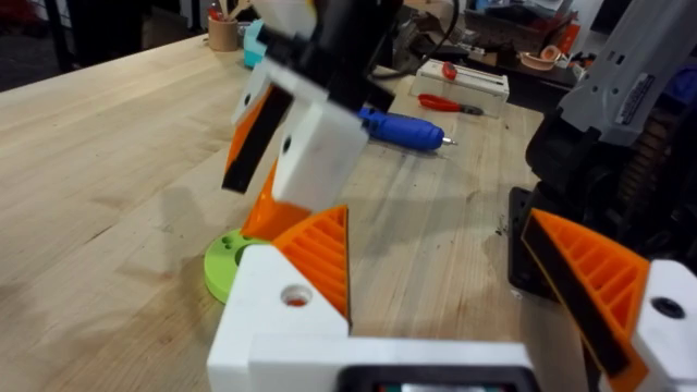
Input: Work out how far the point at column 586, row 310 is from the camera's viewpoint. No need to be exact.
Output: 12 cm.
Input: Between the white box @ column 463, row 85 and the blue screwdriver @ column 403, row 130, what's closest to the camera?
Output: The blue screwdriver.
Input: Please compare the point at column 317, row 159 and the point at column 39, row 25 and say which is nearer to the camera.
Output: The point at column 317, row 159.
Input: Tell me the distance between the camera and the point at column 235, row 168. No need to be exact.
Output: 29 cm.
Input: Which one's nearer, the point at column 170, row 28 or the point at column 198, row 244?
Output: The point at column 198, row 244.
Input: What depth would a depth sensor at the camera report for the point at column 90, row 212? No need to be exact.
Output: 39 cm.
